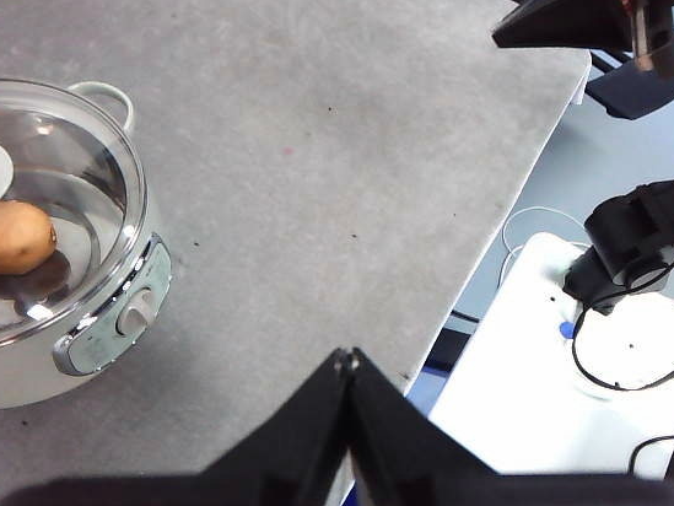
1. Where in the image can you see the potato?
0,238
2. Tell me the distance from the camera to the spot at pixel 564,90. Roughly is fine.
77 centimetres
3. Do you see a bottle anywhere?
No
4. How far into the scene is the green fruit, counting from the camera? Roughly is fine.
I don't see any green fruit in this image.
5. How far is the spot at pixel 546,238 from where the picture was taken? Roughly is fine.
71 centimetres
